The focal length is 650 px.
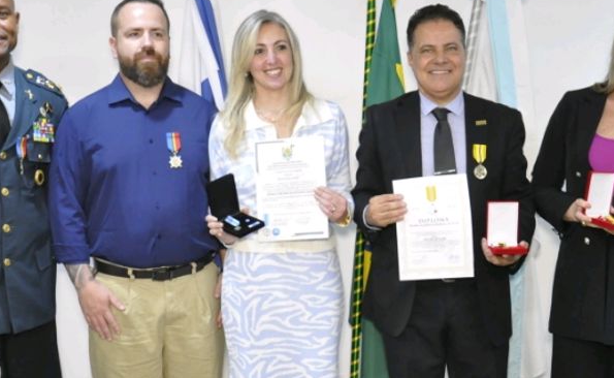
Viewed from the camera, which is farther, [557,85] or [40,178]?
[557,85]

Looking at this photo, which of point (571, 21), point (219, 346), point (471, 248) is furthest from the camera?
point (571, 21)

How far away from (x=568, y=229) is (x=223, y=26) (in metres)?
2.05

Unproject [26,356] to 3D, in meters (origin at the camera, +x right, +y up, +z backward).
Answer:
(-1.09, -0.65, -2.51)

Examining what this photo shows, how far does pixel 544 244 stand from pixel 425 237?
153cm

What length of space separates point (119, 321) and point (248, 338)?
516mm

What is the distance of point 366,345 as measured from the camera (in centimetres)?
314

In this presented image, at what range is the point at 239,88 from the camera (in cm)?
262

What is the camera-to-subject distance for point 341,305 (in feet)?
8.51

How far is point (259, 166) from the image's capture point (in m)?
2.47

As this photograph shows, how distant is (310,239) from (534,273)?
135 cm

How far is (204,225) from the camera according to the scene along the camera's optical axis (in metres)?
2.62

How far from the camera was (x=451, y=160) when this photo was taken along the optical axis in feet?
7.69

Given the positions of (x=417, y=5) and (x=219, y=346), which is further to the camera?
(x=417, y=5)

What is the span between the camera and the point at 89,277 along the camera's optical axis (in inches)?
98.6

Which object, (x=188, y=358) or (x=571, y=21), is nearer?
(x=188, y=358)

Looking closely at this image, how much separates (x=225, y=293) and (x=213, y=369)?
13.7 inches

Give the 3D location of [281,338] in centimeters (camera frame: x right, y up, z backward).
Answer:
(-10, -58, -251)

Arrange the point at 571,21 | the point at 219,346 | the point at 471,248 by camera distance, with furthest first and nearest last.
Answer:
the point at 571,21, the point at 219,346, the point at 471,248

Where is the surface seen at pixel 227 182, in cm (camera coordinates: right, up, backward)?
(-30, 2, -243)

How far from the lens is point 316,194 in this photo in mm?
2456

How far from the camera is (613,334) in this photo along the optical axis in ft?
7.76

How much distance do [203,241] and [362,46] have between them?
60.4 inches
